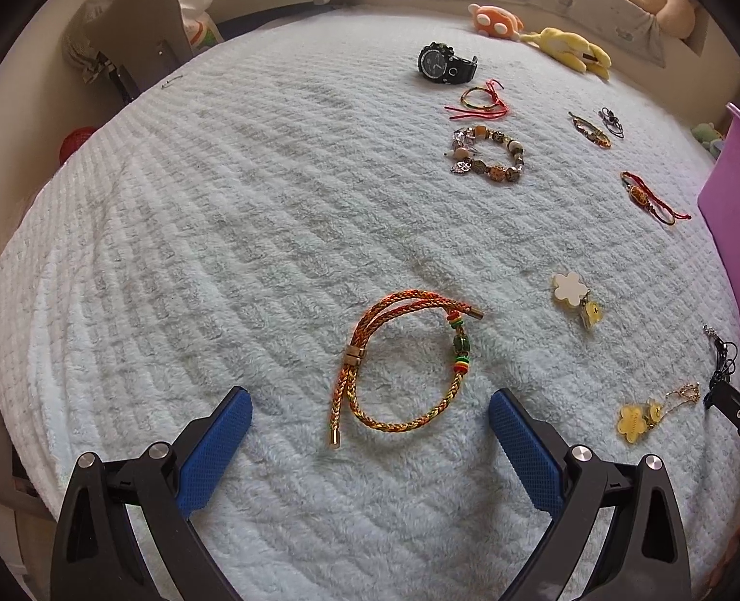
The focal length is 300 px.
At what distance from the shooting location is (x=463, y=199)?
16.2 centimetres

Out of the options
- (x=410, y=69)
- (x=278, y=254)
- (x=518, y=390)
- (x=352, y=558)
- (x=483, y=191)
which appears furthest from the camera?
(x=410, y=69)

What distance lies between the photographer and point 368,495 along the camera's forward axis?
3.60 inches

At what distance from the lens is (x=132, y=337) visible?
0.395ft

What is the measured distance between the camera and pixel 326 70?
28.4cm

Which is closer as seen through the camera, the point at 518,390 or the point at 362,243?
the point at 518,390

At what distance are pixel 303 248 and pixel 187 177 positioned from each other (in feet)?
0.444

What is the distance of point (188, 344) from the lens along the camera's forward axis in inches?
4.69

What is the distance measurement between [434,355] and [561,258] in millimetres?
97

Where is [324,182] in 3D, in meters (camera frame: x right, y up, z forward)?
(-0.027, 0.071, 0.167)

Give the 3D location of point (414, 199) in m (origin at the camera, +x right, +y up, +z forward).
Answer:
(0.025, 0.058, 0.160)

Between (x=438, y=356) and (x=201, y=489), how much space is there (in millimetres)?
100

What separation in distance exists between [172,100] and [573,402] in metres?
0.567

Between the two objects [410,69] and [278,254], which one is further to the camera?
[410,69]

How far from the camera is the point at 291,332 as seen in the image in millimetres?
123

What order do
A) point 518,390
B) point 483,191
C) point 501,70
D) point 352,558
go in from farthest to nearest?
point 501,70, point 483,191, point 518,390, point 352,558

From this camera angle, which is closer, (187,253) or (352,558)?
(352,558)

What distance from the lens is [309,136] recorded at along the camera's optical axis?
0.198 meters

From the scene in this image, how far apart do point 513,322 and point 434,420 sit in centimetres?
5.7

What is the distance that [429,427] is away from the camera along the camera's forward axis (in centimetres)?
10.4

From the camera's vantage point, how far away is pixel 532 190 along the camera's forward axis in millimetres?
169

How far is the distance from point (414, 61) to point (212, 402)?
1.428 feet

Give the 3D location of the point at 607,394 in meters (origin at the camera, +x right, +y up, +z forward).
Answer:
(0.116, -0.045, 0.105)
